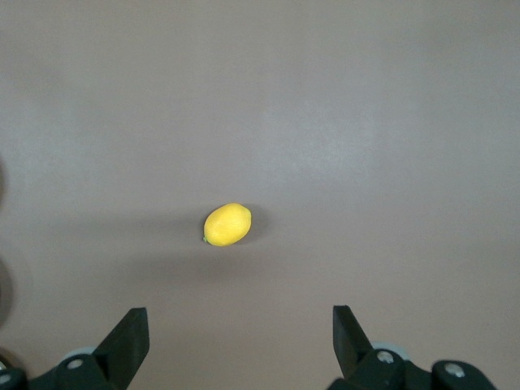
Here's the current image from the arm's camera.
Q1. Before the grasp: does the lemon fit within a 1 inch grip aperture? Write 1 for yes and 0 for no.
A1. 0

